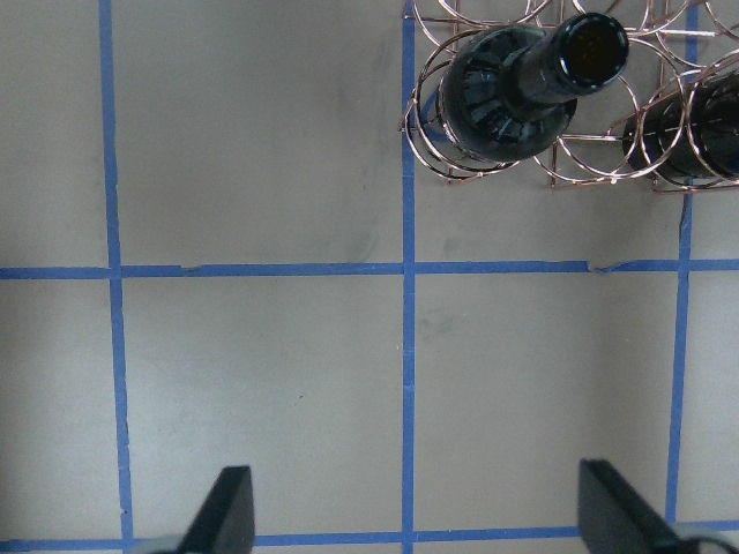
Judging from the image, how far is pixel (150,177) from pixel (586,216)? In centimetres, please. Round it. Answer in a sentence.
Pixel (586,216) lies at a distance from pixel (150,177) of about 36 cm.
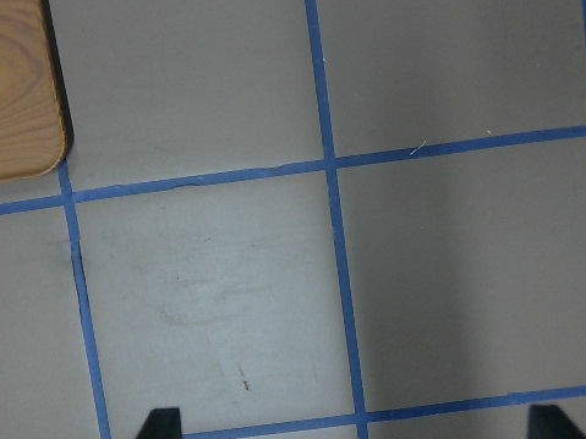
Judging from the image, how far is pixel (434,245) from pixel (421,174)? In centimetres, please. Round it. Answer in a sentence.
Pixel (421,174) lies at a distance from pixel (434,245) of about 7 cm.
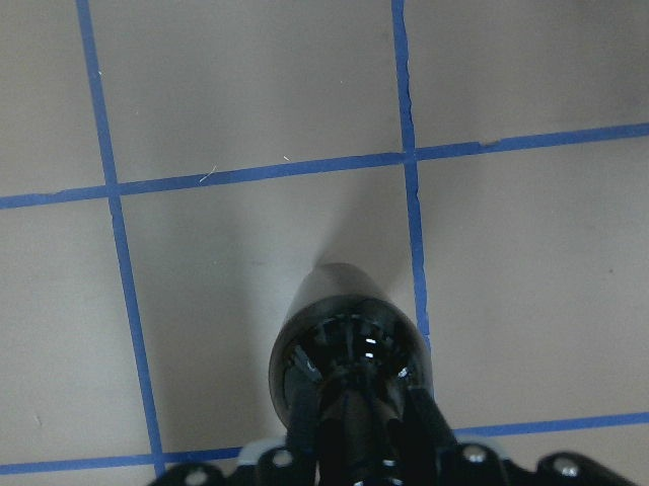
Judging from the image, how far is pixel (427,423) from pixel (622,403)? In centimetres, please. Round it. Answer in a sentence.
Pixel (622,403) lies at a distance from pixel (427,423) of about 35 cm.
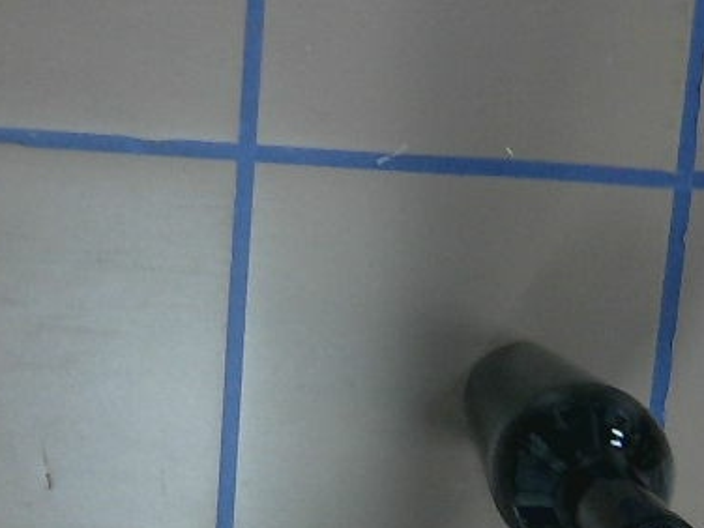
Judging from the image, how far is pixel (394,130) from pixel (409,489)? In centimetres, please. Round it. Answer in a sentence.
Pixel (409,489) lies at a distance from pixel (394,130) of about 20 cm.
